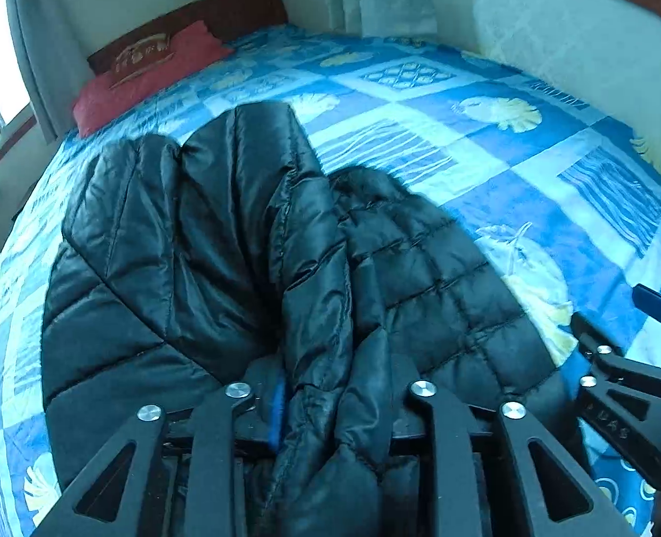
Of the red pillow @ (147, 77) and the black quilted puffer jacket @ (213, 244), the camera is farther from the red pillow.
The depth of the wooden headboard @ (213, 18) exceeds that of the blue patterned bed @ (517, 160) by 83.5 cm.
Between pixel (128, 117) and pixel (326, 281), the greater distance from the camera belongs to pixel (128, 117).
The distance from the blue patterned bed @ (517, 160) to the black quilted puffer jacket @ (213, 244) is 31.9 cm.
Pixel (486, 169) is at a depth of 27.4 cm.
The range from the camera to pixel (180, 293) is 15.4 cm.
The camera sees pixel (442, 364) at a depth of 14.1 cm.
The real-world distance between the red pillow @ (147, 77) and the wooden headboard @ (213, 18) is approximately 58.2 cm.
